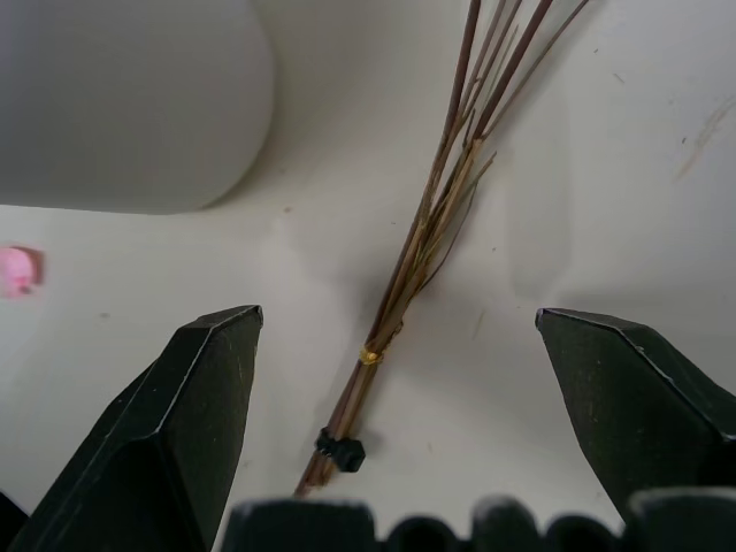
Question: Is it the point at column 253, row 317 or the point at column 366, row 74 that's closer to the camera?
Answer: Looking at the point at column 253, row 317 and the point at column 366, row 74, the camera sits closer to the point at column 253, row 317.

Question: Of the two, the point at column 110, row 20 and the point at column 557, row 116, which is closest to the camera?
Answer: Between the point at column 557, row 116 and the point at column 110, row 20, the nearer to the camera turns out to be the point at column 110, row 20.

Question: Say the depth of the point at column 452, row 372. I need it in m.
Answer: Seen from the camera, the point at column 452, row 372 lies at a depth of 0.128 m.

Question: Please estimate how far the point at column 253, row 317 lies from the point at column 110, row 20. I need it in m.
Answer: The distance separating the point at column 253, row 317 and the point at column 110, row 20 is roughly 0.060 m.

